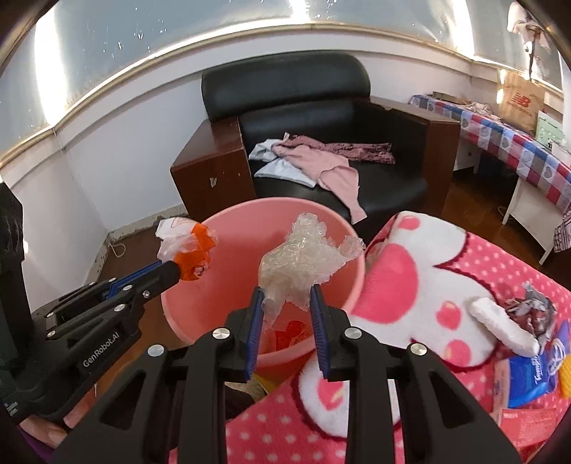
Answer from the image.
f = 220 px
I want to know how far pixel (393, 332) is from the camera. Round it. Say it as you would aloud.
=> Seventeen centimetres.
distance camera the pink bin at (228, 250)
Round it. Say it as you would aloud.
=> Thirty-one centimetres.
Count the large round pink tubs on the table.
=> One tub
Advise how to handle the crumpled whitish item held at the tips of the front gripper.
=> Keep a gentle, steady grip and move it slowly so that it doesn't slip or tear.
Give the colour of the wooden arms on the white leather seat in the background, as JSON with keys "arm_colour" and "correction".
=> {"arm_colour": "brown", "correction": "The seat is black, not white."}
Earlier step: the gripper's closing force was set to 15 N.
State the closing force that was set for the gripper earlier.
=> 15 N
